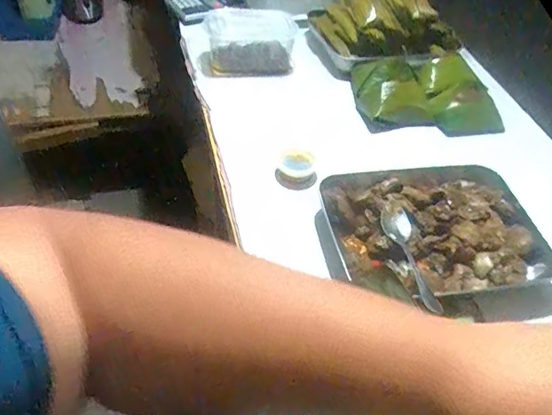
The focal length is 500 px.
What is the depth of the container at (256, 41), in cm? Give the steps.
Edges: (204, 30), (299, 30)
True size ≈ 16.1 cm
Size in pixels = 299 - 204 = 95 px
Depth = focal length · true size / size in pixels = 500 · 16.1 / 95 = 84.7 cm
